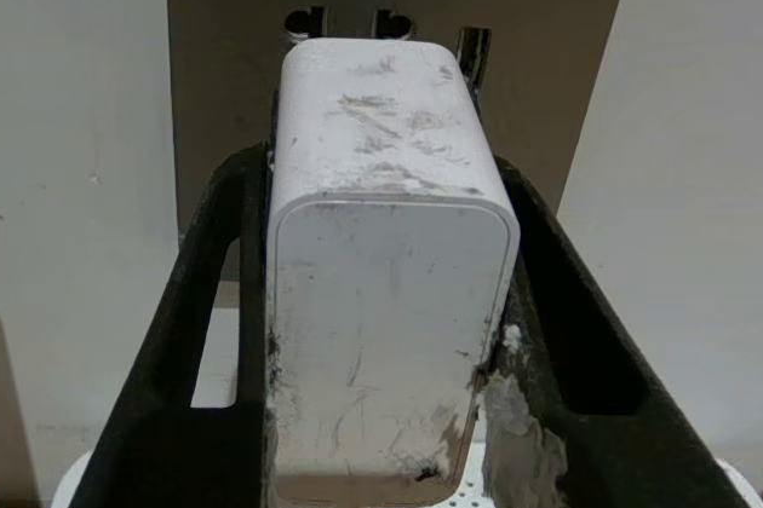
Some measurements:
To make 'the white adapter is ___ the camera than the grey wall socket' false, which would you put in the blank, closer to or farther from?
farther from
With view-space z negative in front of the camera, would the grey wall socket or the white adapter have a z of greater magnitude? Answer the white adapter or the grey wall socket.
the grey wall socket
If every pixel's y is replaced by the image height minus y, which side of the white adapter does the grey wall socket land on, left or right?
left
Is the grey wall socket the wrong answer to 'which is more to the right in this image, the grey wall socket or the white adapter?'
yes
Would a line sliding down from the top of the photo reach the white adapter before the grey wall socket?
no
